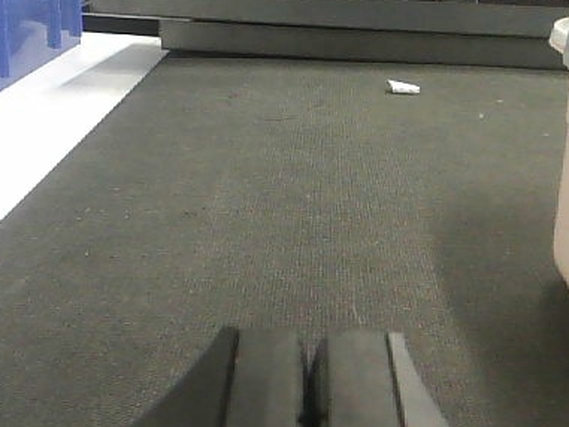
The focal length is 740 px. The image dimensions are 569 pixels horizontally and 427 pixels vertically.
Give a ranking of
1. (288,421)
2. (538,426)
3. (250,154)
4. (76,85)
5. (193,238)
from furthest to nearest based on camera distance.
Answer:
(76,85), (250,154), (193,238), (538,426), (288,421)

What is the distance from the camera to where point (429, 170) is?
0.626 meters

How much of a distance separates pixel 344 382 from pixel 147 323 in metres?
0.308

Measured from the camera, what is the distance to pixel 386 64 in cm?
98.4

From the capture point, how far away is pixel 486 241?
49.9 cm

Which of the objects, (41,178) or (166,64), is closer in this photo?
(41,178)

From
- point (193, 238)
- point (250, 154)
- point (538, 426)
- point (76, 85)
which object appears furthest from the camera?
point (76, 85)

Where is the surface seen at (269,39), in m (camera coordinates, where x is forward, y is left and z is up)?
(0.987, 0.020, 0.232)

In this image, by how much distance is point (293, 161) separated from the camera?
0.637m

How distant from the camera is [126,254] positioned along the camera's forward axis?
0.465 m

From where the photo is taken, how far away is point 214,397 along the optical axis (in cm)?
9.2

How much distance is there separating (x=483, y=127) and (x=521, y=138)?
4.4cm

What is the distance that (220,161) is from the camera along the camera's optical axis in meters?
0.632

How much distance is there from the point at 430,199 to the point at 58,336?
1.002 feet

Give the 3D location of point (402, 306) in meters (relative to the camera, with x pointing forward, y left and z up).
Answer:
(0.413, -0.066, -0.053)

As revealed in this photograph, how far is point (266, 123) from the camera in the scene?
73.9 centimetres

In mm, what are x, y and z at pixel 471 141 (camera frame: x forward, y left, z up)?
(703, -178, 69)

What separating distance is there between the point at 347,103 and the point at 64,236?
1.347 feet

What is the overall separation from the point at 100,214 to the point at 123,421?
0.236 m

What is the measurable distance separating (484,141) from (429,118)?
8.5 centimetres

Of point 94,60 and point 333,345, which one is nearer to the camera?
point 333,345

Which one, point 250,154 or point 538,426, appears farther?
point 250,154

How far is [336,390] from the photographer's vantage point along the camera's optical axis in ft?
0.309
